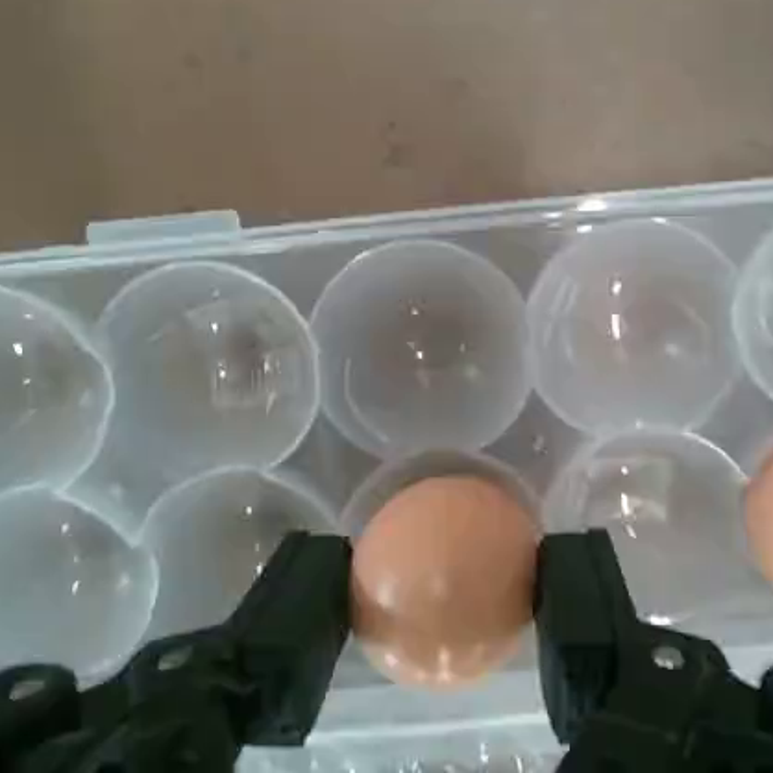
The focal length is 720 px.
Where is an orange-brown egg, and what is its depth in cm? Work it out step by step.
Position in the image: (444, 574)
Opposite edges: (433, 682), (452, 476)
Size in pixels = sqrt((452 - 433)^2 + (682 - 476)^2) = 207 px
Real size: about 3.7 cm
Distance = focal length * real size / size in pixels = 720 * 3.7 / 207 = 12.9 cm
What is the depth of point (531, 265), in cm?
15.5
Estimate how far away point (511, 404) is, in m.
0.16
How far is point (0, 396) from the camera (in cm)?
17.0
